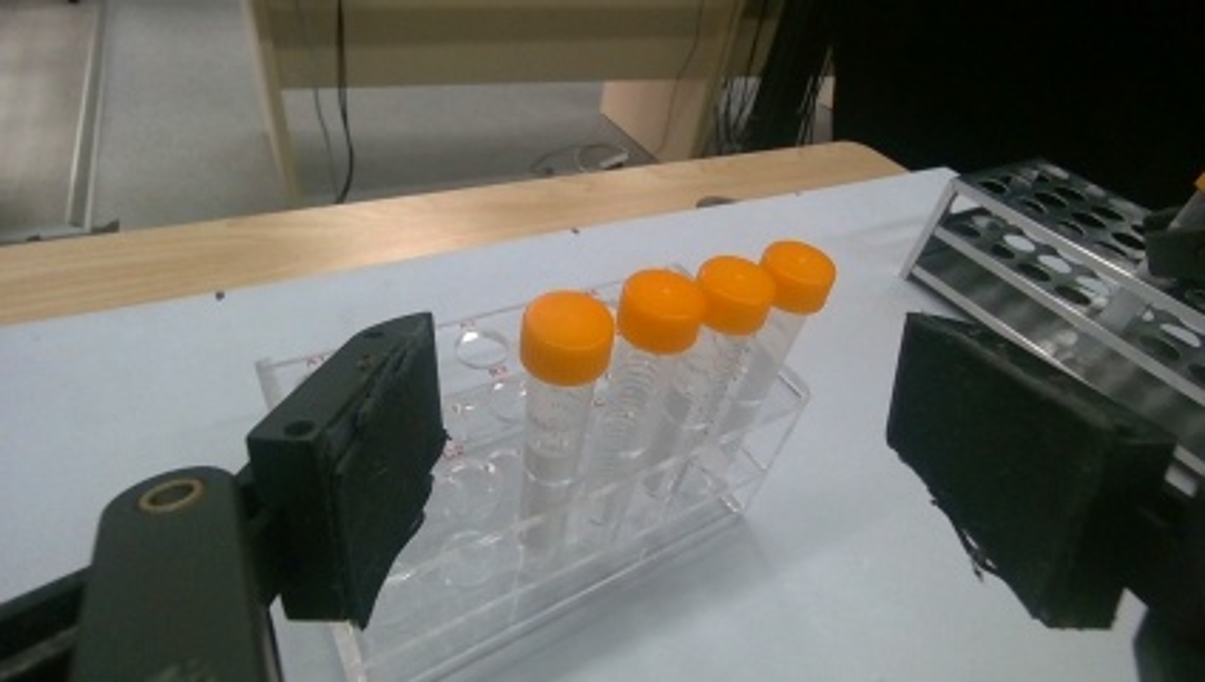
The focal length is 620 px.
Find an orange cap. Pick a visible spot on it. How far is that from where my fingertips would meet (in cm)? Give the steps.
Where the fingertips would meet: pixel (657, 352), depth ≈ 11.2 cm
Orange cap: pixel (566, 336), depth ≈ 13.2 cm
Forward = object depth − fingertip depth = 13.2 − 11.2 = 2.0 cm
Right of the fingertips ≈ -1.7 cm
Down from the fingertips ≈ -0.3 cm
Distance = √(forward² + right² + down²) = √(2.0² + (-1.7)² + (-0.3)²) = 2.6 cm
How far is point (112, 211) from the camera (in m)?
1.463
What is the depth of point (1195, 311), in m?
0.287
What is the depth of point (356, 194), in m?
1.672
